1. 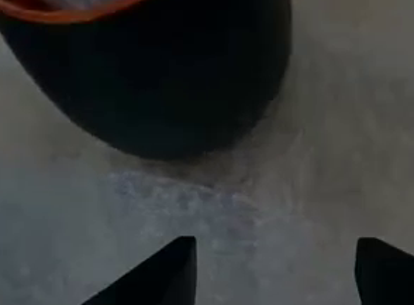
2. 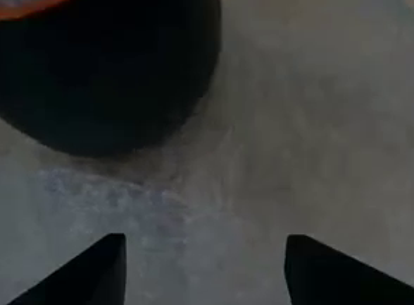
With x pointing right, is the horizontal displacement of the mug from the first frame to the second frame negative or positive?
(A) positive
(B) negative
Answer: B
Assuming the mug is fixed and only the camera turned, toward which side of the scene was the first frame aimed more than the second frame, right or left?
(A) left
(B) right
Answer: A
